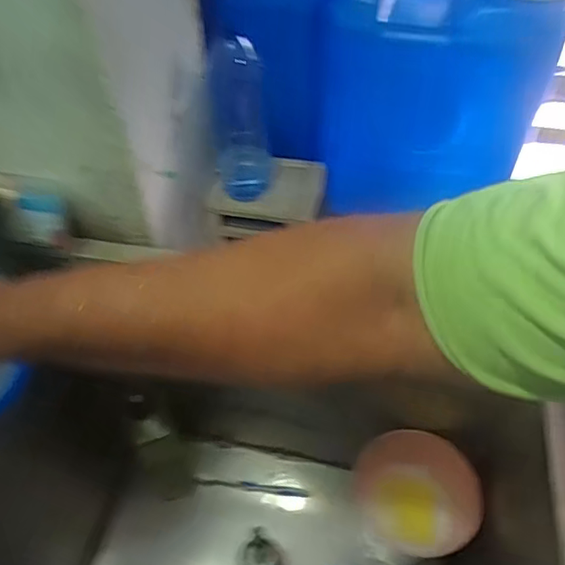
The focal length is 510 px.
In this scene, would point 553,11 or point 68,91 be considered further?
point 553,11

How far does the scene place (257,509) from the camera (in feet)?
2.670

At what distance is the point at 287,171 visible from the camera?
2.739ft

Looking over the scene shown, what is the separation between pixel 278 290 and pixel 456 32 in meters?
0.580

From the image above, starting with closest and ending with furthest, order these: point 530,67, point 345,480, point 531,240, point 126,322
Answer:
point 531,240
point 126,322
point 530,67
point 345,480

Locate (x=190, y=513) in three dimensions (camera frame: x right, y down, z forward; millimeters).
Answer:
(-148, 372, 819)

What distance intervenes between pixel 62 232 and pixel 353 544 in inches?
24.45

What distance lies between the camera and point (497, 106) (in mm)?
788

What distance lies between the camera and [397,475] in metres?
0.727

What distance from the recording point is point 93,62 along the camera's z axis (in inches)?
17.67

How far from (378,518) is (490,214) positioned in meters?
0.580

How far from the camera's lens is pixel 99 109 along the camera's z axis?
0.486 meters

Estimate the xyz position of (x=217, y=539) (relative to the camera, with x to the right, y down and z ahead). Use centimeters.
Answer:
(-10.3, 40.7, 80.3)

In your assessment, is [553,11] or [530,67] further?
[530,67]

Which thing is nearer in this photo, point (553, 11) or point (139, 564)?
point (553, 11)

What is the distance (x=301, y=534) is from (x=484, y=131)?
0.706 meters

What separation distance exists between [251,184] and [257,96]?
0.138m

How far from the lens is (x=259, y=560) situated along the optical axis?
67.8cm

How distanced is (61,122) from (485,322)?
45.3 centimetres

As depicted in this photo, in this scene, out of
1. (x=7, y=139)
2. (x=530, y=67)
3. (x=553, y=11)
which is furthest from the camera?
(x=530, y=67)

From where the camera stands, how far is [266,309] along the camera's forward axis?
10.44 inches

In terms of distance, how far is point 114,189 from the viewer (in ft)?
1.846

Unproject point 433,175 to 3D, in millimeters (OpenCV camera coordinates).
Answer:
(259, -183, 873)
